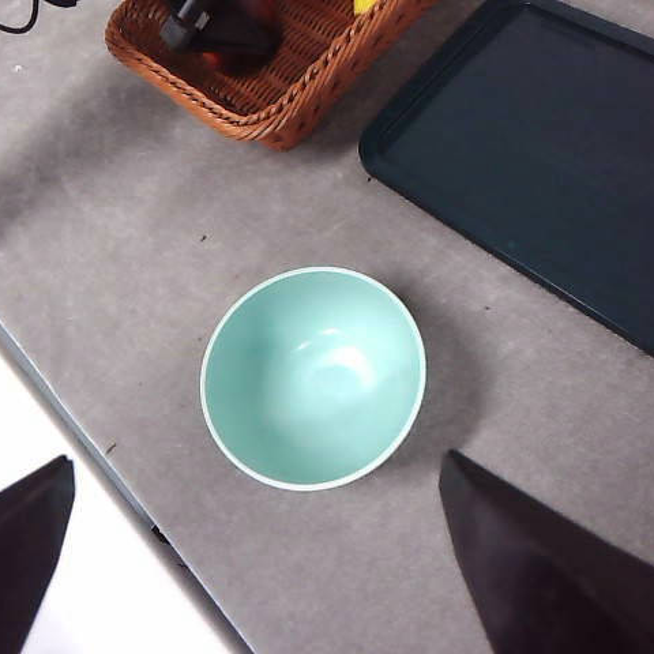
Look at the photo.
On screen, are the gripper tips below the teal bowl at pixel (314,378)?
Yes
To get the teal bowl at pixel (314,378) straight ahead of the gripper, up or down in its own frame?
Down
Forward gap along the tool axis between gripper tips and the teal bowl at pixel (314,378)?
23.1 centimetres
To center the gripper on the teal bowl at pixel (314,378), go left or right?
Right
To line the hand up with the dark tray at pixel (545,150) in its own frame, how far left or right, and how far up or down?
17.3 centimetres right, 3.6 centimetres up
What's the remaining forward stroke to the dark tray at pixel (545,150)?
28.0 centimetres
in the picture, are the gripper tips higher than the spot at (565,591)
Yes
